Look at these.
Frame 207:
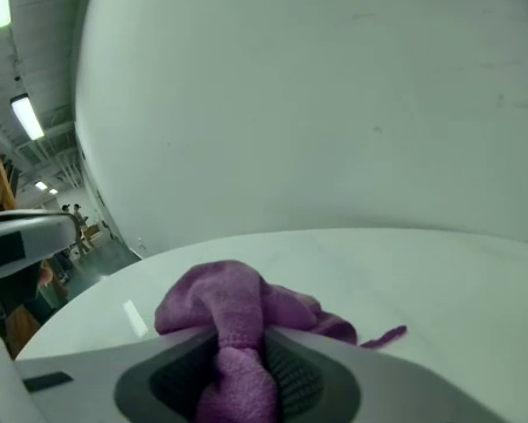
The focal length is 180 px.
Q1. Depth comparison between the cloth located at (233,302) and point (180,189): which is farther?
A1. point (180,189)

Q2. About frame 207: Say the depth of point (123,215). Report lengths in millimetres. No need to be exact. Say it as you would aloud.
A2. one thousand four hundred thirty-one millimetres

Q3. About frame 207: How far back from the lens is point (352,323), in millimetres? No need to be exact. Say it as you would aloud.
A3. one hundred seventeen millimetres

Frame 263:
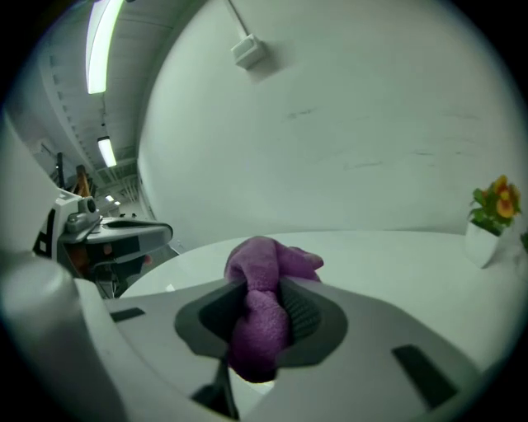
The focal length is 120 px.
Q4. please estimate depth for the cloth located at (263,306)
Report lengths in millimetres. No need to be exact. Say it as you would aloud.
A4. seventy millimetres

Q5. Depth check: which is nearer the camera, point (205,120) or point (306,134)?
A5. point (306,134)

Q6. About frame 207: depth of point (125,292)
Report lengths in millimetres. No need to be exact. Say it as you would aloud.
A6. two hundred nine millimetres

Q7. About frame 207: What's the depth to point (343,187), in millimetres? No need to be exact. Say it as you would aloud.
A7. two hundred fifty-nine millimetres

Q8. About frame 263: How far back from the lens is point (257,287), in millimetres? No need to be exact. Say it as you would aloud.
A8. eighty-five millimetres

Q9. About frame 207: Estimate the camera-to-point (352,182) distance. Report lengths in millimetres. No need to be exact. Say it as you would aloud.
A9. two hundred forty-eight millimetres

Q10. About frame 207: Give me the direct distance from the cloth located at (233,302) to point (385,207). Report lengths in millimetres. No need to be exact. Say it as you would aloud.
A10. two hundred forty-one millimetres

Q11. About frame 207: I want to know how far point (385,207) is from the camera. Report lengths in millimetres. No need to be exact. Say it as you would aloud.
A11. two hundred thirty-one millimetres

